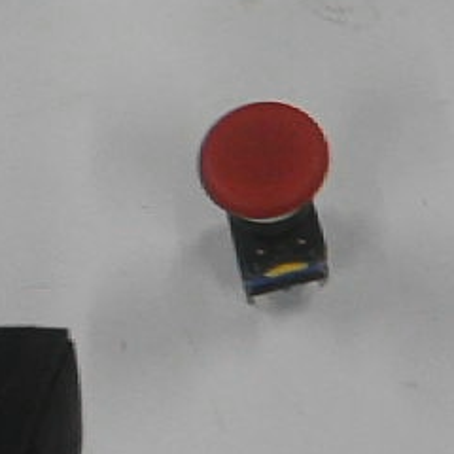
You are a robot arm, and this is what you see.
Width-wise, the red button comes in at 4 cm.
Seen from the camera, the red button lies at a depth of 27 cm.
